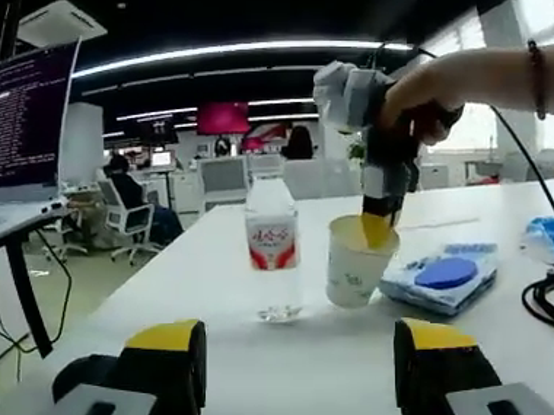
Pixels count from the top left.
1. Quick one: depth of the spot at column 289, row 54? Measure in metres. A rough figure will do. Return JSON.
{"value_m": 4.61}
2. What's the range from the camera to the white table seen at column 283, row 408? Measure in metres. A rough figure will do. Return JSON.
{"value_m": 0.19}
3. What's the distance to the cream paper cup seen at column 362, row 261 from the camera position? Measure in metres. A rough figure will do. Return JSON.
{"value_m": 0.29}
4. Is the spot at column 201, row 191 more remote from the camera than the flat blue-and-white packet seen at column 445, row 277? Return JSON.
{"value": true}
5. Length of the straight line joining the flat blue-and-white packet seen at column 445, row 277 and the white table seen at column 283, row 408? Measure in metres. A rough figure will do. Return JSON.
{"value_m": 0.25}
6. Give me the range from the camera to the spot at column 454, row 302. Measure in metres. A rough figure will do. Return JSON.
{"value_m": 0.27}
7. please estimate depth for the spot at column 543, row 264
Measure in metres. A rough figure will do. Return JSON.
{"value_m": 0.33}
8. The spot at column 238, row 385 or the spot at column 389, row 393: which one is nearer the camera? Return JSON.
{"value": "spot at column 389, row 393"}
